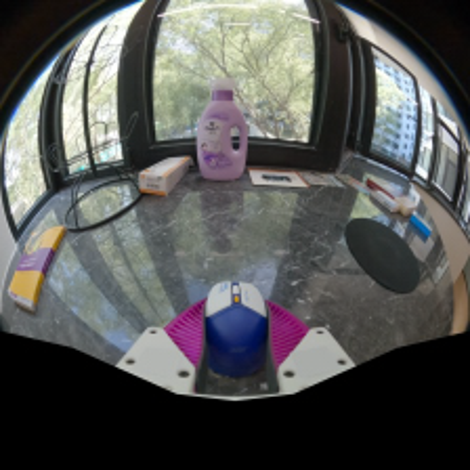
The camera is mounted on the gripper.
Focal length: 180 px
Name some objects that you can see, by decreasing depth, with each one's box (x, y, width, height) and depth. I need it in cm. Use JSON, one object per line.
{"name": "white card", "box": [248, 168, 60, 19], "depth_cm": 48.8}
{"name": "purple detergent bottle", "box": [197, 78, 51, 102], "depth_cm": 42.7}
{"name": "white and orange box", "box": [138, 155, 55, 40], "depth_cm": 37.5}

